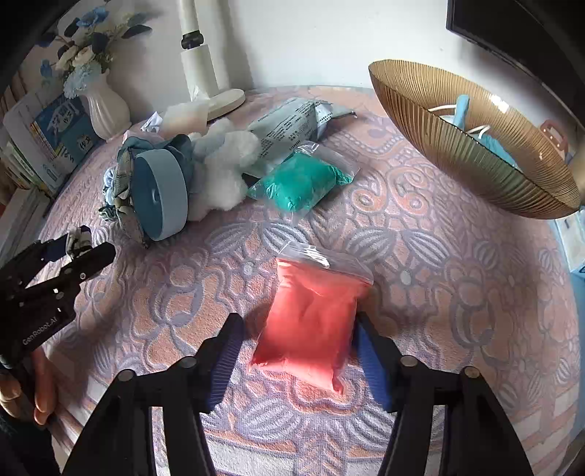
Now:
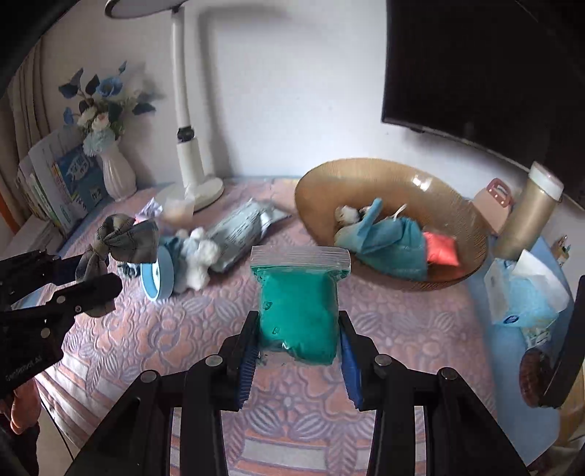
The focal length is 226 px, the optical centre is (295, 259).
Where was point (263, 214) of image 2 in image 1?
[320, 106]
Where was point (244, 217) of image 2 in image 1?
[291, 109]
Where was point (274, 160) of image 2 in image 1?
[307, 66]
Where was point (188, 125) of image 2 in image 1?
[196, 30]
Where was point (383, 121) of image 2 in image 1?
[450, 28]
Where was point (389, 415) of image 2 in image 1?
on the gripper
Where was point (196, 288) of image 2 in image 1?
[226, 207]
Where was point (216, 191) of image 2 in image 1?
[236, 98]
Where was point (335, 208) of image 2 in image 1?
hidden
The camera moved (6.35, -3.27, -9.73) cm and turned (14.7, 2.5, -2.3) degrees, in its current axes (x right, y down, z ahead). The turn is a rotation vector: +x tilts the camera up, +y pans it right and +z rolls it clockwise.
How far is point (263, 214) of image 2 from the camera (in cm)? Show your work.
Same point in image 1: (320, 106)
Lens distortion: too large to triangulate
Depth by eye ≈ 31.0 cm
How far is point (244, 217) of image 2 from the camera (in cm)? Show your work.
Same point in image 1: (291, 109)
Lens distortion: too large to triangulate
Depth by eye ≈ 30.9 cm
